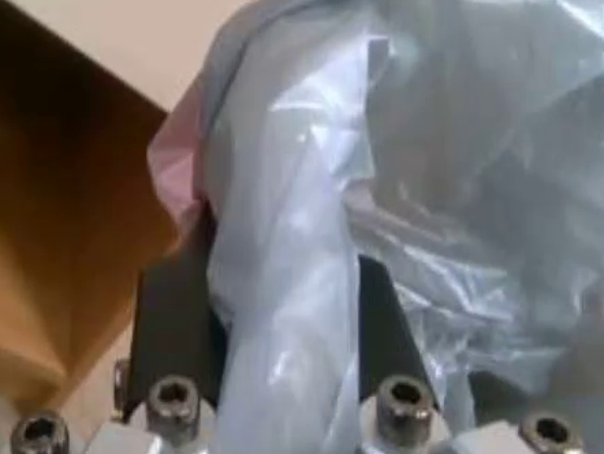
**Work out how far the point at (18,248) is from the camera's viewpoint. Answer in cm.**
The camera is 51.3 cm from the point at (18,248).

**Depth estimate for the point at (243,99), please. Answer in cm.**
Close to 12.0 cm.

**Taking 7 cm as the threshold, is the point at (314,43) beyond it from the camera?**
Yep

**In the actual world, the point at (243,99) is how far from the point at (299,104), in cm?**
That's roughly 1.1 cm.

